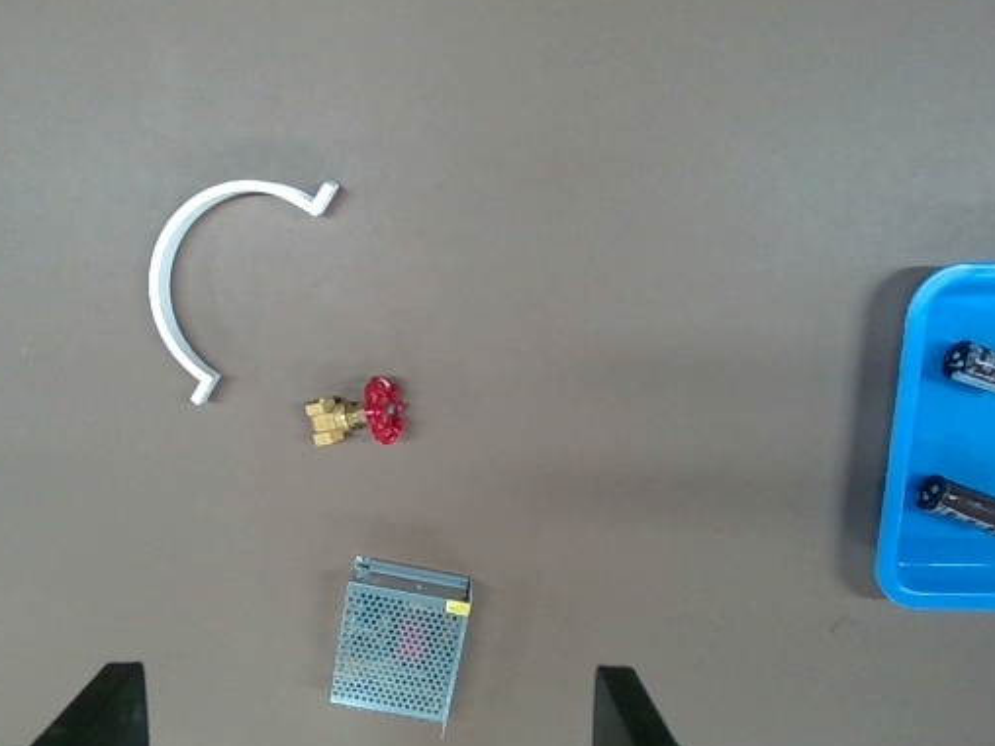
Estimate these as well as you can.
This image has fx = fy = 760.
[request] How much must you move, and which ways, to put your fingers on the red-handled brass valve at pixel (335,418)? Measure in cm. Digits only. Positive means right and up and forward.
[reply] (-5.3, +2.8, +42.7)
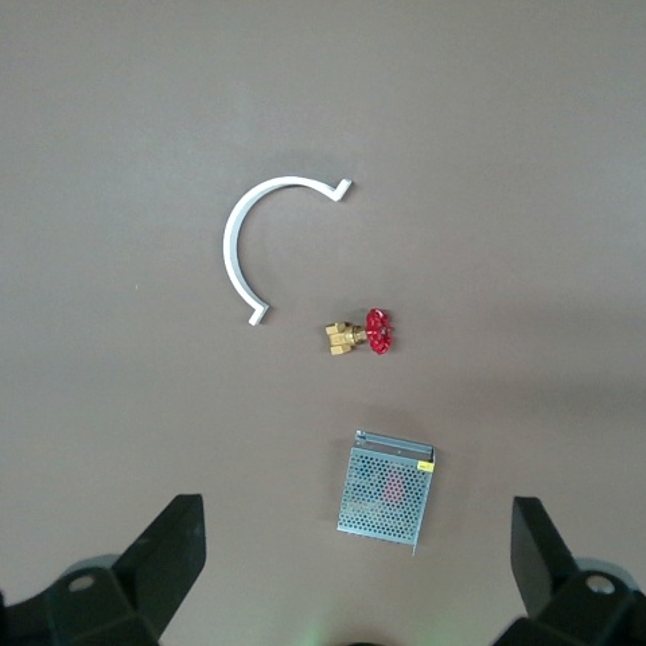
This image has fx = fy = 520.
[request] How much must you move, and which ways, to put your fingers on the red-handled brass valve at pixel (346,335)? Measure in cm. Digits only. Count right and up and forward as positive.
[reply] (-4.1, +1.6, +44.0)
